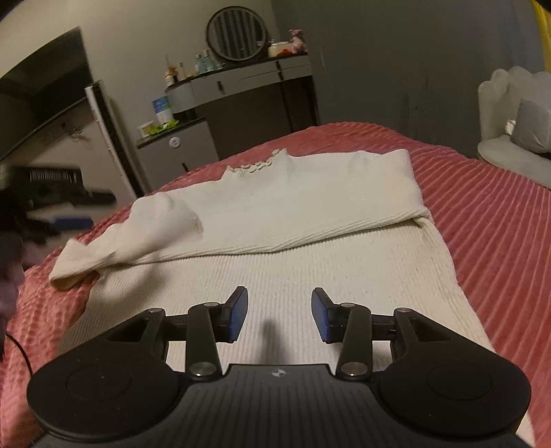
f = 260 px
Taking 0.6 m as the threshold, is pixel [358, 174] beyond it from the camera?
no
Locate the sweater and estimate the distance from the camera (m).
[275, 241], 0.272 m
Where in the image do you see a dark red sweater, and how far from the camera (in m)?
I can't answer that: there isn't a dark red sweater in the photo.
